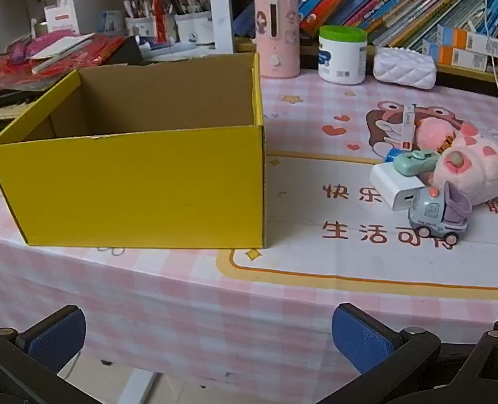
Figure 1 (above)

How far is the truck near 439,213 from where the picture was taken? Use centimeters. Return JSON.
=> {"estimate_cm": 33.0}
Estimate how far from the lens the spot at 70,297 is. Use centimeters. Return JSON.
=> {"estimate_cm": 37.7}
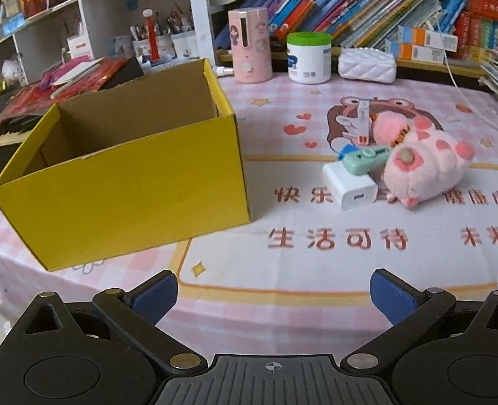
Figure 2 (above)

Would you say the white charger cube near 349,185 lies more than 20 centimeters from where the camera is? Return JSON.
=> {"estimate": true}
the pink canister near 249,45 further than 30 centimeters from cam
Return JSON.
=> {"estimate": true}
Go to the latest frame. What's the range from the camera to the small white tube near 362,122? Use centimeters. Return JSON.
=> {"estimate_cm": 37.5}
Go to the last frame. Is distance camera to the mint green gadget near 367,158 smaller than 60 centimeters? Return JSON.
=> {"estimate": true}
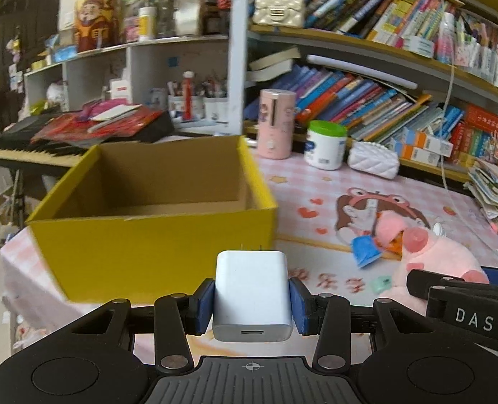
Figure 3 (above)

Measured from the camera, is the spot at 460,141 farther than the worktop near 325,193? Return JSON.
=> {"estimate": true}
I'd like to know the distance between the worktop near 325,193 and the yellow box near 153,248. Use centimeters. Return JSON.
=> {"estimate_cm": 37.5}
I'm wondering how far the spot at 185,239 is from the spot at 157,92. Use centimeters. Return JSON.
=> {"estimate_cm": 85.3}
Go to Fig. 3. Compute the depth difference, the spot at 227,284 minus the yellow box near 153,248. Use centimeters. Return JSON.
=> {"estimate_cm": -8.9}
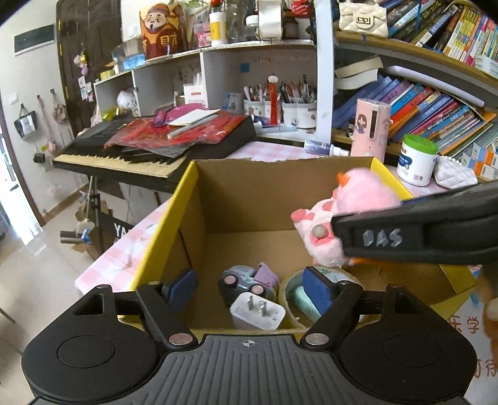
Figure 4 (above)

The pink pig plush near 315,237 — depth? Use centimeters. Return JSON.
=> {"estimate_cm": 23.8}
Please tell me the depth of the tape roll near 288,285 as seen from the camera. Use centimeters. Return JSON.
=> {"estimate_cm": 22.1}
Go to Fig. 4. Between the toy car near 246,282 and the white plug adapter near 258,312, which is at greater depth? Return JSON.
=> {"estimate": "toy car"}
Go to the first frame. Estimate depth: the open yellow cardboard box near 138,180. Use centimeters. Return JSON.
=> {"estimate_cm": 29.8}
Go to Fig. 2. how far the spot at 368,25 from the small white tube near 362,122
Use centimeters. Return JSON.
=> {"estimate_cm": 43.8}
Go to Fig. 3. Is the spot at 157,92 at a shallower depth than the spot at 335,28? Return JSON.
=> {"estimate": false}
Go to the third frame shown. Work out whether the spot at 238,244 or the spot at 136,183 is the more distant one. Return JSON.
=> {"estimate": "spot at 136,183"}
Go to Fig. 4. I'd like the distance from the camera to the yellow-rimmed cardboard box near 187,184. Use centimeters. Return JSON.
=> {"estimate_cm": 24.7}
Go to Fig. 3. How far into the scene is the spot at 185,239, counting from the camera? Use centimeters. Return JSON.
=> {"estimate_cm": 22.8}
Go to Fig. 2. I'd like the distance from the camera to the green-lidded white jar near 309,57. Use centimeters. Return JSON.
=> {"estimate_cm": 54.9}
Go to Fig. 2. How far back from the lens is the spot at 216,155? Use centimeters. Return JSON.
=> {"estimate_cm": 24.8}
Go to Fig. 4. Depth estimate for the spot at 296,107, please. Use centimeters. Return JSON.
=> {"estimate_cm": 73.4}
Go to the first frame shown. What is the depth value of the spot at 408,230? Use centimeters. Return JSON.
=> {"estimate_cm": 35.7}
